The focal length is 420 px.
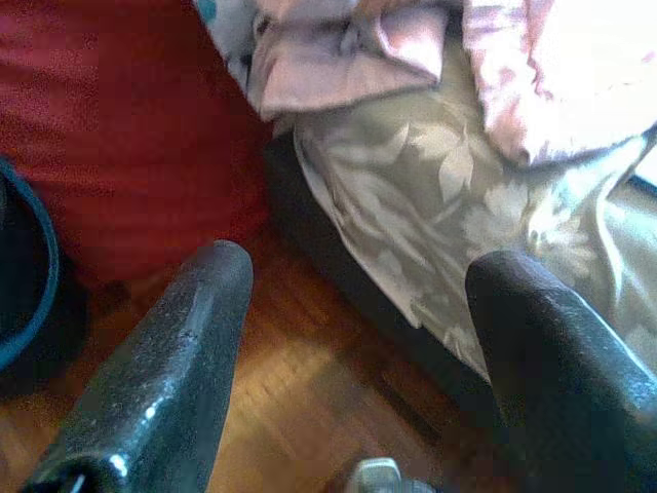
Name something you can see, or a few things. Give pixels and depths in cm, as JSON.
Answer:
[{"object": "wooden floor", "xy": [276, 380], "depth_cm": 65.2}]

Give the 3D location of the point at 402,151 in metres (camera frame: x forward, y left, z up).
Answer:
(0.384, -0.064, 0.092)

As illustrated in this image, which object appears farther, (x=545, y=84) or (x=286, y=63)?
(x=286, y=63)

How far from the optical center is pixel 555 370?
0.07m

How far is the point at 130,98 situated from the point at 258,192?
273mm

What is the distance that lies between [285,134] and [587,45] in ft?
1.23

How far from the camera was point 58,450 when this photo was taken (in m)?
0.05

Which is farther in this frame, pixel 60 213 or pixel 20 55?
pixel 60 213

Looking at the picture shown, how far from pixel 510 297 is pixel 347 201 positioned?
15.74 inches

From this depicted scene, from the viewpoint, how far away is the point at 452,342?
0.49m

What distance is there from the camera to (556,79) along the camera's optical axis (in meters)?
0.34

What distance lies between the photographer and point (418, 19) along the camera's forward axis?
1.184ft

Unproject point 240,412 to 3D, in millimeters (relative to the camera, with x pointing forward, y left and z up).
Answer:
(627, 143, -249)

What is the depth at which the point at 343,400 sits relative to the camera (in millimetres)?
639

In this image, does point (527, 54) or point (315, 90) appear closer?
point (527, 54)

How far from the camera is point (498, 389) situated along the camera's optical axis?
89mm

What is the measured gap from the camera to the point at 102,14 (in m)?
0.42
